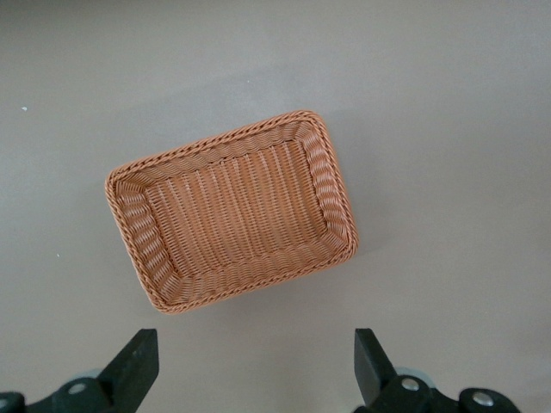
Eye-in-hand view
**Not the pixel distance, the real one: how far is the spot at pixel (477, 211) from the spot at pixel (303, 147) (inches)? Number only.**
12.9

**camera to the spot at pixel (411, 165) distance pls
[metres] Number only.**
0.567

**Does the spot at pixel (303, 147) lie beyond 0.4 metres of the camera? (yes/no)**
Yes

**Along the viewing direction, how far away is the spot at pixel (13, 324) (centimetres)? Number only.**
57.8

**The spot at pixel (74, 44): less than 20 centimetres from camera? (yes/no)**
No

